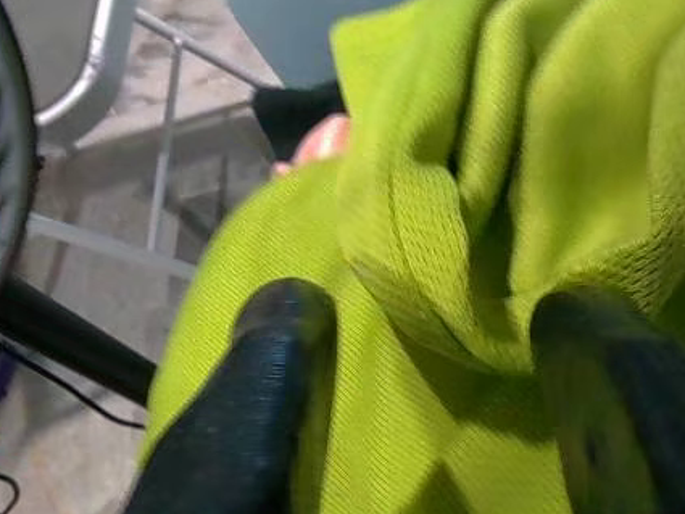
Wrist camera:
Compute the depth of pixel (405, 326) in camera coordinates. About 10.1 cm from the camera.
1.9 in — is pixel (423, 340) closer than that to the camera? no
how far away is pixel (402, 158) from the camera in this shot About 10.4 cm.
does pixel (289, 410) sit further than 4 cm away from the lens yes
